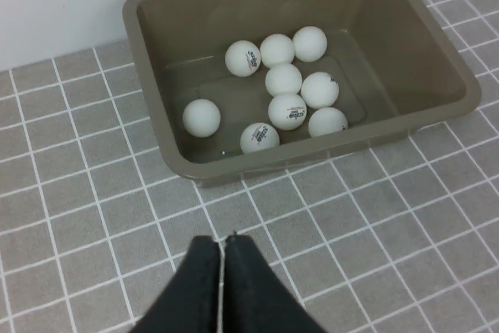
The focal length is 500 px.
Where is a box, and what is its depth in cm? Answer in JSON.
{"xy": [431, 47], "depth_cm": 51.1}
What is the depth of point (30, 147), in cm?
51.7
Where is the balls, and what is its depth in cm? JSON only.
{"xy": [284, 79], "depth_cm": 53.9}
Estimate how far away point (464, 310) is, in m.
0.452
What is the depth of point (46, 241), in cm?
46.4
